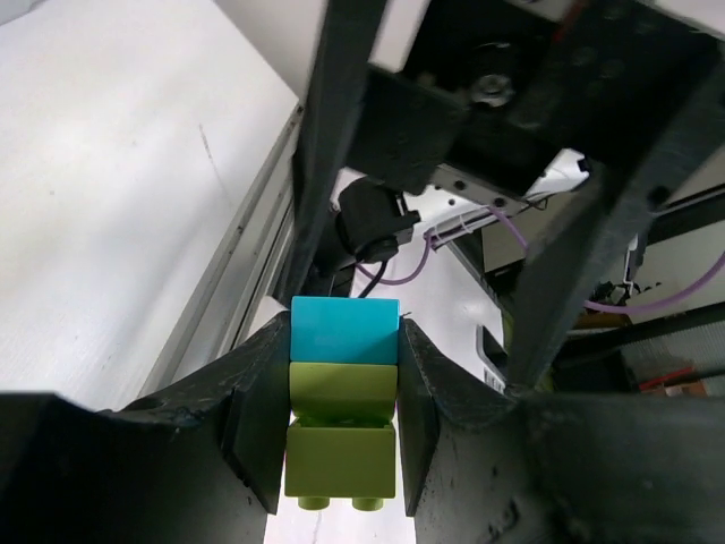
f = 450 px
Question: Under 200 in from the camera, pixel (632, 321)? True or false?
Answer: true

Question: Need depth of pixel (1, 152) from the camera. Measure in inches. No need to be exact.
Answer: Approximately 13 in.

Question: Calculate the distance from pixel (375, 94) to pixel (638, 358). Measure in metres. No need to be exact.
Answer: About 4.52 m apart.

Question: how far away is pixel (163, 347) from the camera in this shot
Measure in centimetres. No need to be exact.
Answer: I'd say 37 cm.

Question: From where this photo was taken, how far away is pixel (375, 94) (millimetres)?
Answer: About 168 mm from the camera.

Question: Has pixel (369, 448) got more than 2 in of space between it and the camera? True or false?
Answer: true

